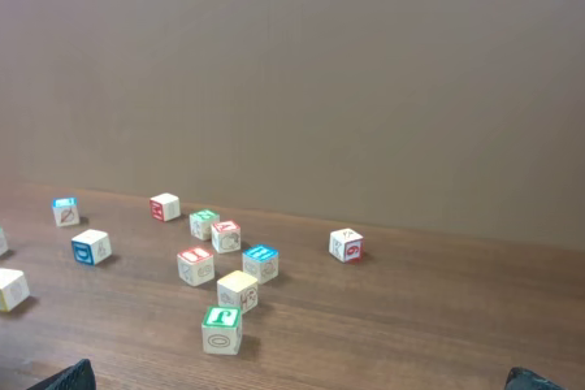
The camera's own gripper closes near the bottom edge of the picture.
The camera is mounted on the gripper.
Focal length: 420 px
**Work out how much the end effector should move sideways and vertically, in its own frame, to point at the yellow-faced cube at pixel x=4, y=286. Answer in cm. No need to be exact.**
29 cm left, 14 cm down.

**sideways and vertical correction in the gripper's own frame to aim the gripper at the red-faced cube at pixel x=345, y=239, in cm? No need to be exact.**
5 cm right, 15 cm down.

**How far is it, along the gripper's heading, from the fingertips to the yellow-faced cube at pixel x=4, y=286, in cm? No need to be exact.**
27 cm.

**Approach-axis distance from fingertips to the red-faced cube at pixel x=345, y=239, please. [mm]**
395 mm.

